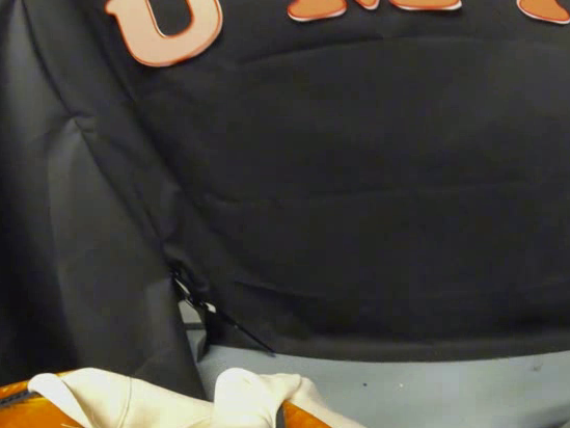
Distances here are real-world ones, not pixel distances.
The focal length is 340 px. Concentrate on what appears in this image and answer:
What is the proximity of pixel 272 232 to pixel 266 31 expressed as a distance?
0.598 metres

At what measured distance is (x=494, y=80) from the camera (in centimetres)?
58.0

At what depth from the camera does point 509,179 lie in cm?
67.8

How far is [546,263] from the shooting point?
0.733 m

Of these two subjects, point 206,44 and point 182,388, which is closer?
point 206,44

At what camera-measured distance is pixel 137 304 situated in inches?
34.37

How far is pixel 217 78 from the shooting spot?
0.746m

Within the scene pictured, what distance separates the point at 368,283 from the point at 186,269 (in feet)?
1.978

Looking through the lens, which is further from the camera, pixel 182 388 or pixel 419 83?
pixel 182 388

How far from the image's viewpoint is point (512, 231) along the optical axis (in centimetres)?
73.2

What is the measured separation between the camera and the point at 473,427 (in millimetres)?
682

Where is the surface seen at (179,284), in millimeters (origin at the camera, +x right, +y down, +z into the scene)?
(-360, 266, 1064)

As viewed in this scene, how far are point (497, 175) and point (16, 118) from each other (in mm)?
1264

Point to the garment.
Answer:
(135,407)

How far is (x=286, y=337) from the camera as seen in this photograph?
1.130 m

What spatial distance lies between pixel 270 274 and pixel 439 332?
0.608m

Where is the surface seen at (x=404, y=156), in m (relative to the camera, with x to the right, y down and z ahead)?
(0.278, -0.157, 0.732)
